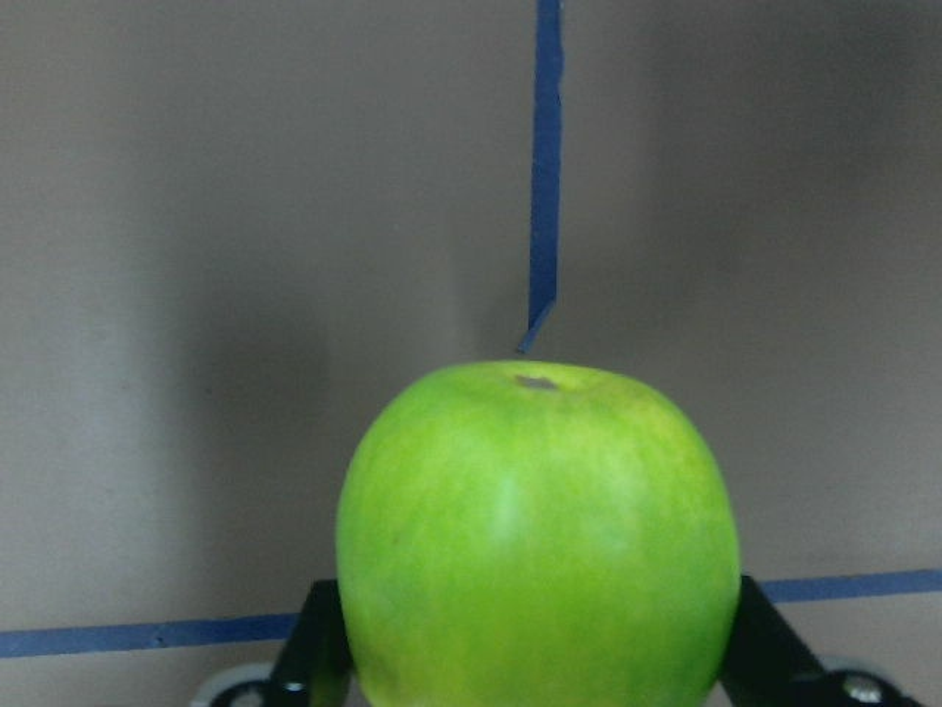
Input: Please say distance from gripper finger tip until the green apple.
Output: 0.034m
